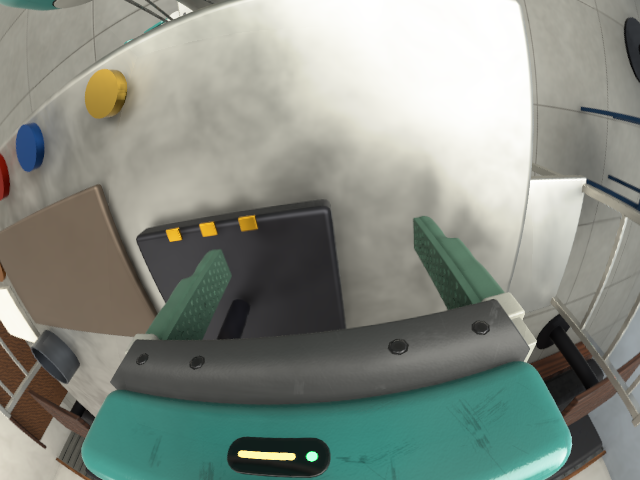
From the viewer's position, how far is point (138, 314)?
9.36 inches

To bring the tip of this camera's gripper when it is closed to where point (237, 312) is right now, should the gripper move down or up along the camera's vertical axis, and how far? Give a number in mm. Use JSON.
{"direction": "down", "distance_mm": 48}

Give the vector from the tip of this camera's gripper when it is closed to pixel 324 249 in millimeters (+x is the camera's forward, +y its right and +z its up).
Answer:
(31, 5, -1)

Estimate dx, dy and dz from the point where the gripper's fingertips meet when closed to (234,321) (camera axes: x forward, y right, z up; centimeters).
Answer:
(2.5, -5.8, -5.2)

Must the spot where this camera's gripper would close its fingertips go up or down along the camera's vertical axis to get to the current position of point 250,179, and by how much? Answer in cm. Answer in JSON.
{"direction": "up", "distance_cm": 4.8}

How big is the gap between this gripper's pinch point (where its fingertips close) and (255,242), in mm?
52

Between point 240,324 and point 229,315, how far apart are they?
0.01m

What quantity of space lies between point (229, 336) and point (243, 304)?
3.5cm

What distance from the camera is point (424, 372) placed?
0.05 m

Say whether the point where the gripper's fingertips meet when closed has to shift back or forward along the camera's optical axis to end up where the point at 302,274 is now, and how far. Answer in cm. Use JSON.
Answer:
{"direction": "forward", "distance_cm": 4.1}

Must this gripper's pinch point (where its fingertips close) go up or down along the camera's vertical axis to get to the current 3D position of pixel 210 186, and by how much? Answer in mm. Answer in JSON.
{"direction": "up", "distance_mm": 45}

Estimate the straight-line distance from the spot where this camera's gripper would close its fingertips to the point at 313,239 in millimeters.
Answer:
29

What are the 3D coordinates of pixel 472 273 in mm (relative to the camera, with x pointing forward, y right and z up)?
(90, 57, -13)

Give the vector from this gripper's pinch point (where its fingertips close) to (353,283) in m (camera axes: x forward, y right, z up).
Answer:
(0.071, 0.030, -0.031)

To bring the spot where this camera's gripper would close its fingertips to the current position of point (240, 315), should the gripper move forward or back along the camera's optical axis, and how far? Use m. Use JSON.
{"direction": "forward", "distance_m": 0.033}

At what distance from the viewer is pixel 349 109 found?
162 mm

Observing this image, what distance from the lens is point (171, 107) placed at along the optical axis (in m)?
0.16

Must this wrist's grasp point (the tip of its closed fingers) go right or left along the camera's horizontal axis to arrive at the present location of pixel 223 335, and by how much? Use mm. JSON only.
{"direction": "left", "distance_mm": 62}

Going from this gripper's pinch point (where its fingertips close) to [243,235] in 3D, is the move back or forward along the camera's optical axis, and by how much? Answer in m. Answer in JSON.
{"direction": "forward", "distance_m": 0.027}
